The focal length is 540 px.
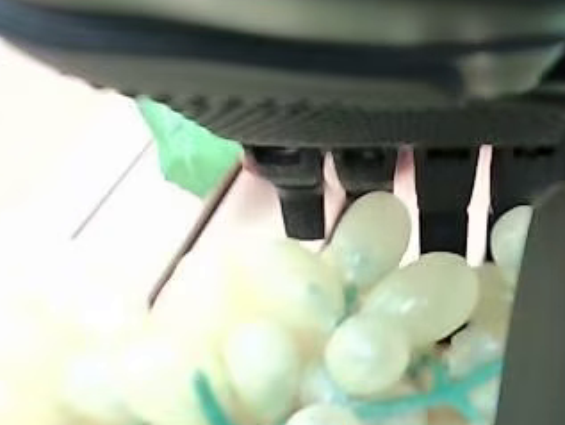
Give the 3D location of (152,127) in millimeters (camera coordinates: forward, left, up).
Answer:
(241, 50, 32)

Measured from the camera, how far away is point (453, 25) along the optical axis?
0.161 ft

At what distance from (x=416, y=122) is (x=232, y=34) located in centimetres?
2.8

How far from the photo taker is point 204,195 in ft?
0.801

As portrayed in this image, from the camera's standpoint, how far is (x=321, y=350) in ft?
0.385

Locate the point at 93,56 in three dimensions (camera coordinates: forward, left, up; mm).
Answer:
(61, 17, 14)

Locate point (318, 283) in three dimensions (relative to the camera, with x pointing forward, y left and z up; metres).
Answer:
(0.125, -0.008, -0.016)

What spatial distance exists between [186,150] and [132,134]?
0.102 meters

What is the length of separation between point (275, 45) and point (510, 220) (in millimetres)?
67

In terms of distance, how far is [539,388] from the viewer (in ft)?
0.191

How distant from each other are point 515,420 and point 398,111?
42 millimetres

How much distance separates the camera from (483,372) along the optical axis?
102 mm

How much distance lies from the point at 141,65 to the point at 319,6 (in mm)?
20

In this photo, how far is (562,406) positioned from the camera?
5.3cm

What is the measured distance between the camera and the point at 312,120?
0.075 meters

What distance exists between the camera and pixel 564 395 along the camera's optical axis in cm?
5.2

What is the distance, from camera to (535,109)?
2.37 inches
